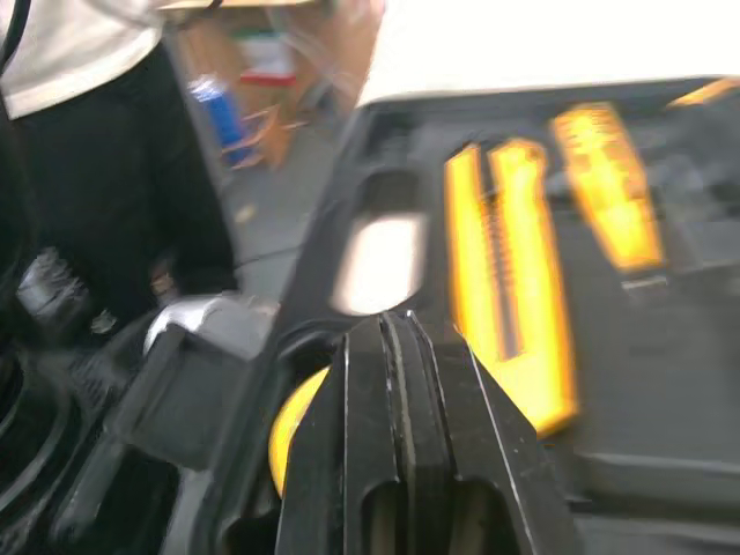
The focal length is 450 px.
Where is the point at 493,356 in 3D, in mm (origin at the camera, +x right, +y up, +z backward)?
(38, -24, -138)

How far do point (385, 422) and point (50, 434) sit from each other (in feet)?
0.653

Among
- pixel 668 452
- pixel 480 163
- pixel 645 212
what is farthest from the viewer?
pixel 480 163

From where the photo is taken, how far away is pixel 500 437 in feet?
0.205

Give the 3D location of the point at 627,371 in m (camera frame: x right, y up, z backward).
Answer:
(0.073, -0.027, -0.127)

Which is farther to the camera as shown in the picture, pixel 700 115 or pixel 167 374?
pixel 700 115

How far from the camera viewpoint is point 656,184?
18.5 cm

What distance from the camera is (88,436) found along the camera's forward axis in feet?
0.675

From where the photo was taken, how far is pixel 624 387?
0.404 feet

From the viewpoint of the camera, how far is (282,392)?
130 millimetres

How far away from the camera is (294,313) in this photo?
15.1 centimetres

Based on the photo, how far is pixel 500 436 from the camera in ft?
0.205

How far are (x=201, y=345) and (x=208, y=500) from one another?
39 millimetres

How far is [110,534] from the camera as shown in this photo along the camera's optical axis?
7.78 inches

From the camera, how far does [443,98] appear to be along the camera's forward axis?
0.846ft

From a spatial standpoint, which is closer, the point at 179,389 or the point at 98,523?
the point at 179,389

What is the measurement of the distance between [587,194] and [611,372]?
8.7cm

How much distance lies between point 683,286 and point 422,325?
113mm

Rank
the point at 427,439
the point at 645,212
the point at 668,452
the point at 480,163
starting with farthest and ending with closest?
the point at 480,163 > the point at 645,212 > the point at 668,452 > the point at 427,439

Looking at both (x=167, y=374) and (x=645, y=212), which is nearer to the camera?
(x=167, y=374)

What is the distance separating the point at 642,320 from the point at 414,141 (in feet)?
0.477

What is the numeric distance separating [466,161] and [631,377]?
12.5 centimetres

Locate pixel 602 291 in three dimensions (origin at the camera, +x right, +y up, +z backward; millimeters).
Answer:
(78, -5, -149)
